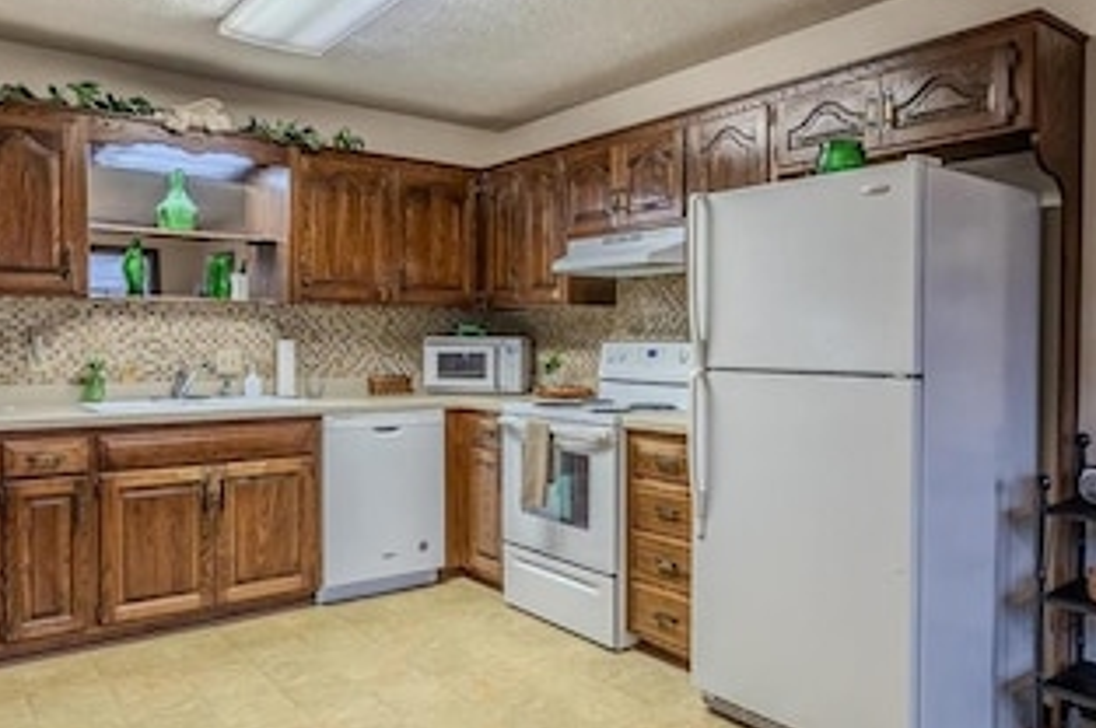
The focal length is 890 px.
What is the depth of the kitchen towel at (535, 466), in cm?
385.2
